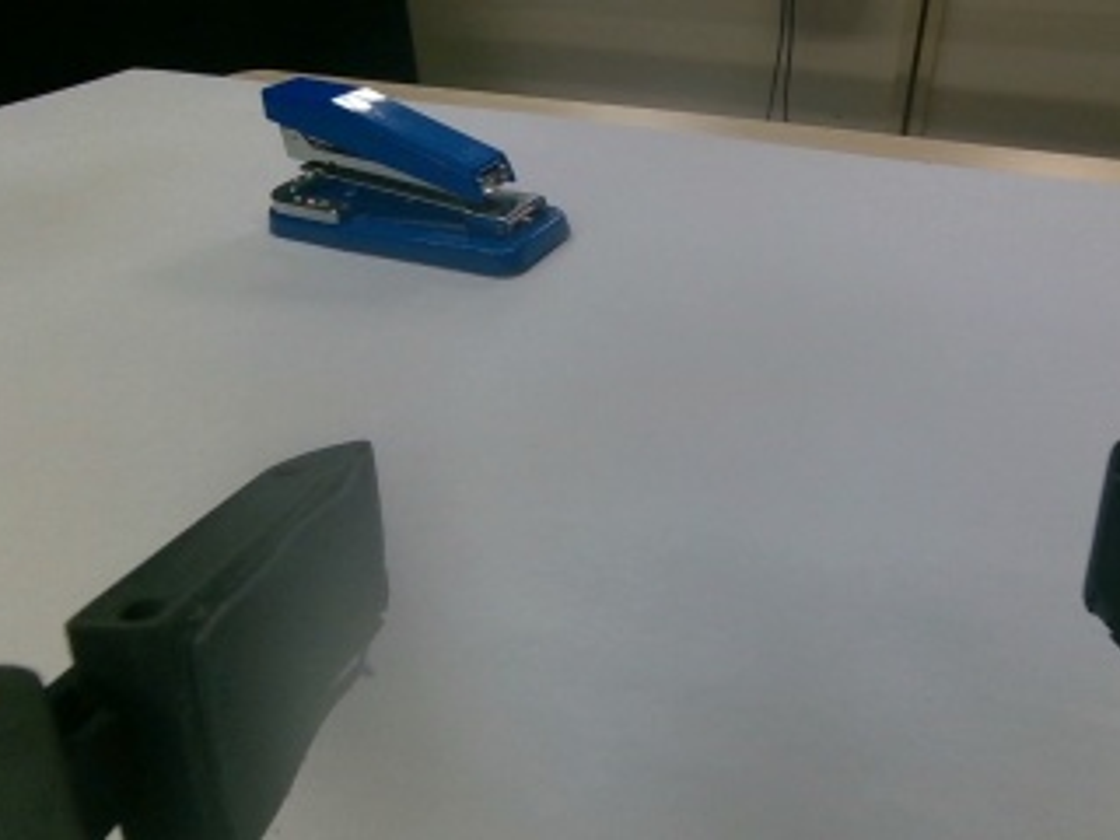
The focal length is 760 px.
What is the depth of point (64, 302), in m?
0.292
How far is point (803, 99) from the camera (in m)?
1.444
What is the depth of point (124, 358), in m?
0.260
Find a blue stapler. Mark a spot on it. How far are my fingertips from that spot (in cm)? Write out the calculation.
Where the fingertips would meet: at (724, 463), depth ~ 11.2 cm
Blue stapler: at (400, 194), depth ~ 31.1 cm
Ahead = object depth - fingertip depth = 31.1 - 11.2 = 19.9 cm
Right of the fingertips ~ -11.7 cm
Down from the fingertips ~ -9.9 cm
Straight-line distance = sqrt(ahead**2 + right**2 + down**2) = sqrt(19.9**2 + (-11.7)**2 + (-9.9)**2) = 25.1 cm
